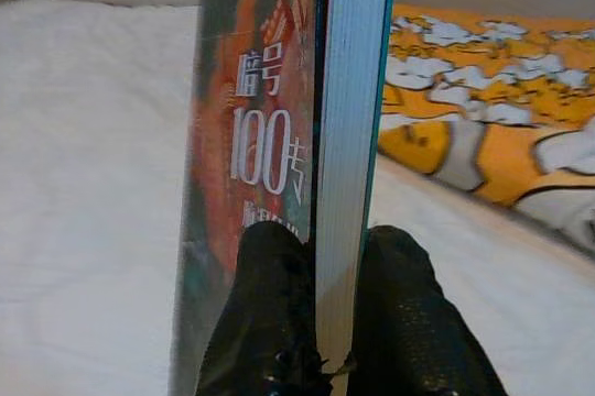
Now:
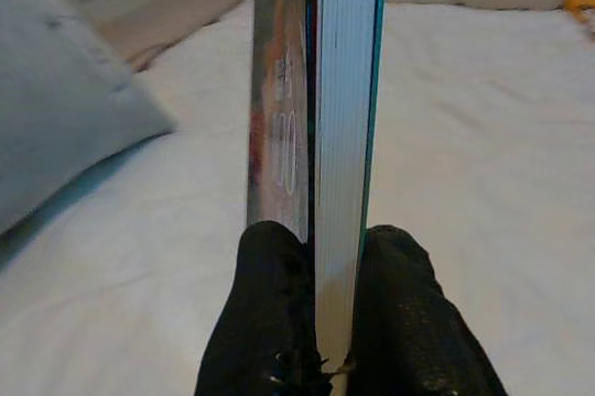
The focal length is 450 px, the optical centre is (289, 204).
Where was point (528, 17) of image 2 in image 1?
hidden
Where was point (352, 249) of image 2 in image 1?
moved
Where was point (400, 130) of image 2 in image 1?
[85, 115]
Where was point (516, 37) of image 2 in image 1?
hidden
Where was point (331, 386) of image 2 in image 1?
on the gripper
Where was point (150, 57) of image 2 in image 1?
out of view
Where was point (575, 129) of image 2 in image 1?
hidden
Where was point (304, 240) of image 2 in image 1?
on the gripper
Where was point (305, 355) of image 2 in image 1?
on the gripper
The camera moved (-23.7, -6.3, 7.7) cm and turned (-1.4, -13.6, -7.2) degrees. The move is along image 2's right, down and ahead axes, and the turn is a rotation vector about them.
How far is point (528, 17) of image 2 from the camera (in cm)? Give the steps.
Same point in image 1: hidden, so can't triangulate
Depth by eye ≈ 93.1 cm
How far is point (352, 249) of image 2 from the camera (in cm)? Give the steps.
Same point in image 1: it moved, so can't triangulate
Depth by eye ≈ 7.3 cm
